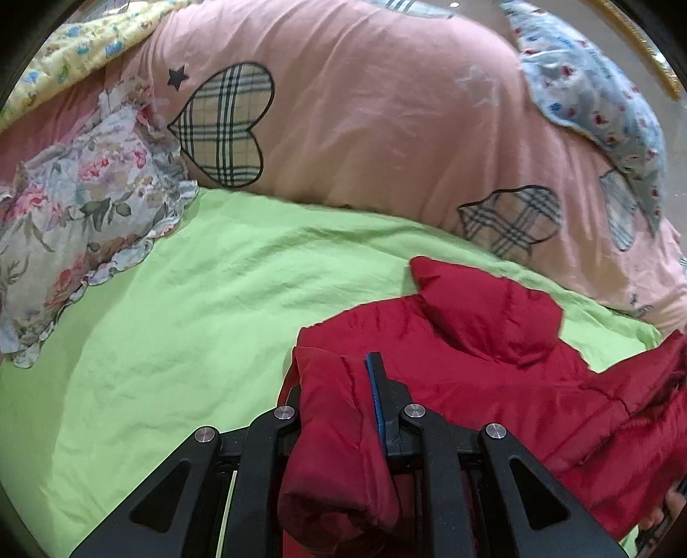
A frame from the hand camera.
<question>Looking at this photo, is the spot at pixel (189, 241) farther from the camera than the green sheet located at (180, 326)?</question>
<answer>yes</answer>
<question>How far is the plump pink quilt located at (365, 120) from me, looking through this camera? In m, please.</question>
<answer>0.318m</answer>
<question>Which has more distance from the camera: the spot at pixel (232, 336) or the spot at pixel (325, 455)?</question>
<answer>the spot at pixel (232, 336)</answer>
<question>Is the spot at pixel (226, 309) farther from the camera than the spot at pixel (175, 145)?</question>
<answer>no</answer>
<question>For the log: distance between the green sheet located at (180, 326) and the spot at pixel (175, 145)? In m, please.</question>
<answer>0.345m</answer>
